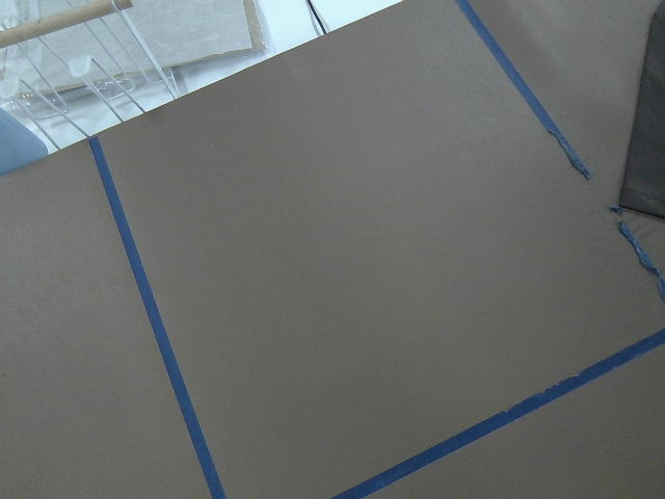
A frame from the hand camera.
Question: How much distance separates the camera from the surface at [452, 314]?
Answer: 410 mm

Question: What is the distance between the camera and the surface at [365, 339]?
Answer: 408 mm

Question: depth of the surface at [602, 116]
Answer: 453 mm

Question: How far back from the lens is the surface at [29, 381]?
Answer: 417 mm

Question: The surface at [590, 326] closer than 230 mm to the lens?
Answer: no

